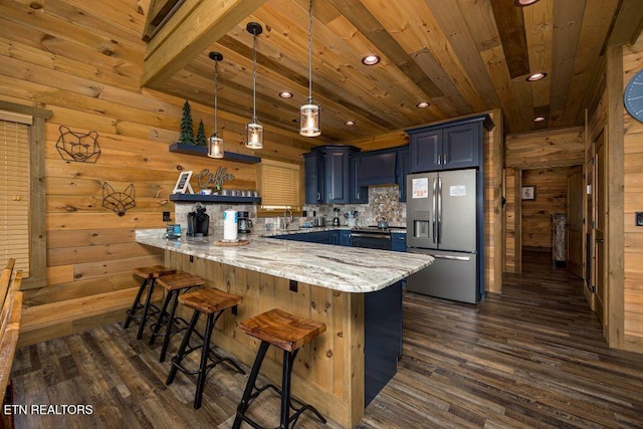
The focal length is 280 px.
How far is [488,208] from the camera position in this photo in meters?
4.13

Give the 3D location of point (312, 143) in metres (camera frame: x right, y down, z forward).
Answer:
(-0.17, -1.40, 5.53)

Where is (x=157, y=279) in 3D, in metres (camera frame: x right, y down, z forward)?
(-1.51, 0.60, 2.58)

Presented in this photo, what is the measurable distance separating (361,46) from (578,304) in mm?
4053

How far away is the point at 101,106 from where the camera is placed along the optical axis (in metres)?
2.90

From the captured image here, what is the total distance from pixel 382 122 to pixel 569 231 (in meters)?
4.67

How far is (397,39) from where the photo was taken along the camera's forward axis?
241 cm

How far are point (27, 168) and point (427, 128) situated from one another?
4389 mm

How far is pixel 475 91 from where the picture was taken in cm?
346

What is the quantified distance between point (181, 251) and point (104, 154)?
1637 millimetres

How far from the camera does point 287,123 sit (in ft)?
15.1

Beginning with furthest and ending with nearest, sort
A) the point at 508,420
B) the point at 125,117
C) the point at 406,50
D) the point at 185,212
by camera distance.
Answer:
1. the point at 185,212
2. the point at 125,117
3. the point at 406,50
4. the point at 508,420

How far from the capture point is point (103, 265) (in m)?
2.95

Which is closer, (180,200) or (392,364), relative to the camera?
(392,364)

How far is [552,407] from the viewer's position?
1.75 m

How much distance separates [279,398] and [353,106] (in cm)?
350

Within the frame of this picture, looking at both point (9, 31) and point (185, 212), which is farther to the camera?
point (185, 212)

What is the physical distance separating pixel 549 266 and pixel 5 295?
7783 millimetres

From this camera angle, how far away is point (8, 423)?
0.90 meters

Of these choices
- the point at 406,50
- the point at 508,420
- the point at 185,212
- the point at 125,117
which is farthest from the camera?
the point at 185,212

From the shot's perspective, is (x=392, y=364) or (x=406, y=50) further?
(x=406, y=50)

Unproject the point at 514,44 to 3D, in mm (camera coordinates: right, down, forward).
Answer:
(1705, -1497, 2479)

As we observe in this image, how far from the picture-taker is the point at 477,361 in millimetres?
2271
